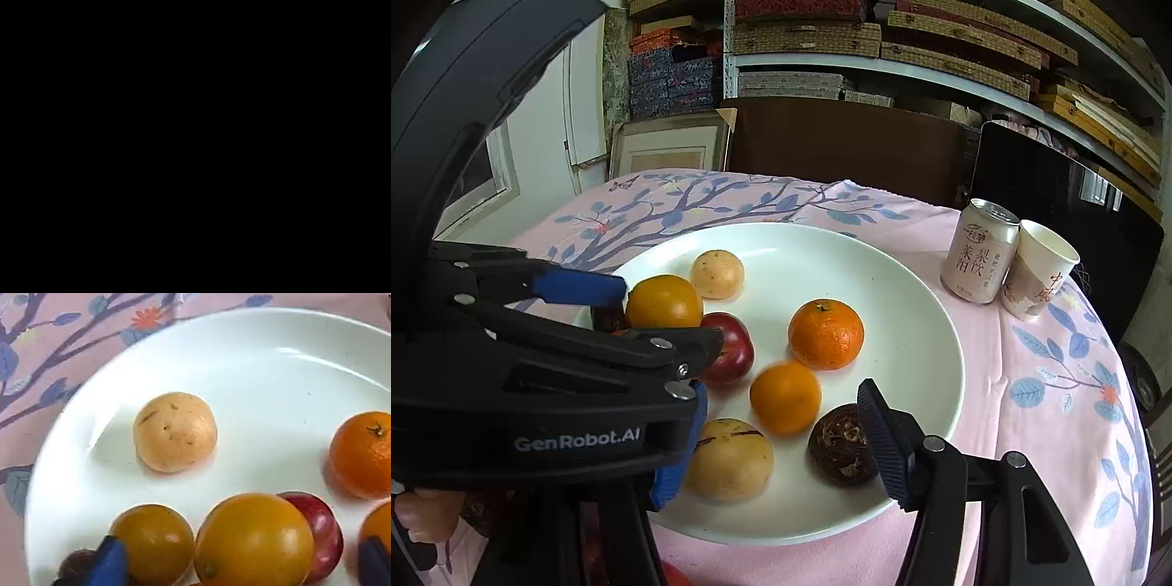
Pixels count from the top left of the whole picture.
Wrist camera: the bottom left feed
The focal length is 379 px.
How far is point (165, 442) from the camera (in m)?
0.178
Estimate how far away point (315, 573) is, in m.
0.142
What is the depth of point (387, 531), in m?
0.148
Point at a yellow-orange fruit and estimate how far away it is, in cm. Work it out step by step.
Position in the image: (255, 549)
Endpoints: (194, 550), (315, 550)
Size in pixels = 315 − 194 = 121 px
True size ≈ 3.6 cm
Depth = focal length × true size ÷ size in pixels = 379 × 3.6 ÷ 121 = 11.3 cm
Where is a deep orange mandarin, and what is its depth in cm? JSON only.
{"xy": [374, 454], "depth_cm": 16.6}
